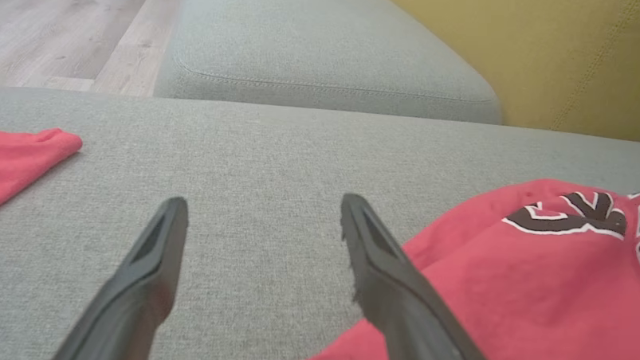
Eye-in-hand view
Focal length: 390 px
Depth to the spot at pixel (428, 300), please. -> 75mm
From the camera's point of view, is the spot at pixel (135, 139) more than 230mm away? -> yes
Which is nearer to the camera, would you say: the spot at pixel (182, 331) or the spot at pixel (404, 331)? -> the spot at pixel (404, 331)
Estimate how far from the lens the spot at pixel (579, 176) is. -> 397mm
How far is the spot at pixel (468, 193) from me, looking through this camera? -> 328mm
